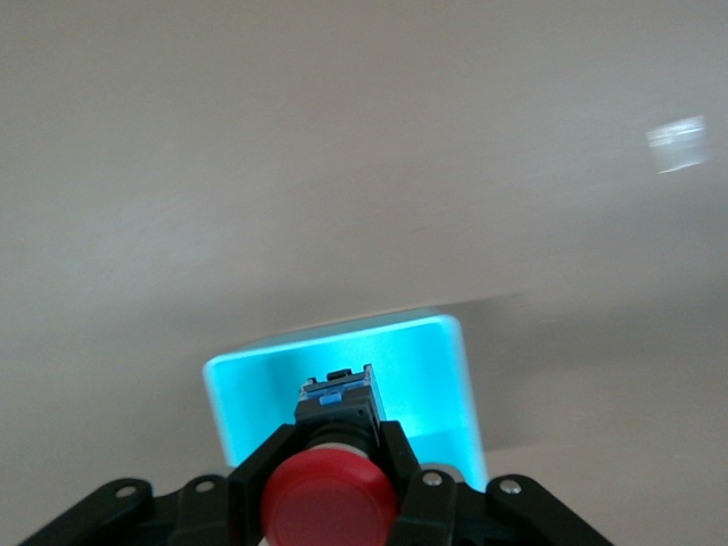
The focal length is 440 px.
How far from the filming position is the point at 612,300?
295 mm

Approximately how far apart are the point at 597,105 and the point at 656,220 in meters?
0.084

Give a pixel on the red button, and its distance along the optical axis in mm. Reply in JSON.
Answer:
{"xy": [329, 504], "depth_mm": 116}

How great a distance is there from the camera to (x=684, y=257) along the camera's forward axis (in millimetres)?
287

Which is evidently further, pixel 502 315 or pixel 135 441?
pixel 135 441

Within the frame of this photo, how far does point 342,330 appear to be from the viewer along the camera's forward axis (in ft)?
0.876

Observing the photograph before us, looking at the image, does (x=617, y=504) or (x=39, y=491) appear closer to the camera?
(x=617, y=504)

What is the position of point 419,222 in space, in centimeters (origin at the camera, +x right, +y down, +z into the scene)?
(3.5, -3.8, 30.1)

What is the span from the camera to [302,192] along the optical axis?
30.5cm

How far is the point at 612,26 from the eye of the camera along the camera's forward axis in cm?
27.5

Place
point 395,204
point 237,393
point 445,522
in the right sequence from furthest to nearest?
point 395,204 → point 237,393 → point 445,522

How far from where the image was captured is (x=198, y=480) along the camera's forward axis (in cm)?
11.8

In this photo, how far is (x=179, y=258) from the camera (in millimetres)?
319

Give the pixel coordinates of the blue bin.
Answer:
[451,375]

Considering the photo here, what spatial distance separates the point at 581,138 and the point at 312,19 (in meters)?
0.194

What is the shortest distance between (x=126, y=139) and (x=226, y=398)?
0.199 metres

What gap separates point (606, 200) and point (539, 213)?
4.4 centimetres

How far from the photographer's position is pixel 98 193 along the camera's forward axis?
1.045 ft

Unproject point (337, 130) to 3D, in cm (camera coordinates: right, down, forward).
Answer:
(-2.1, -10.0, 29.8)
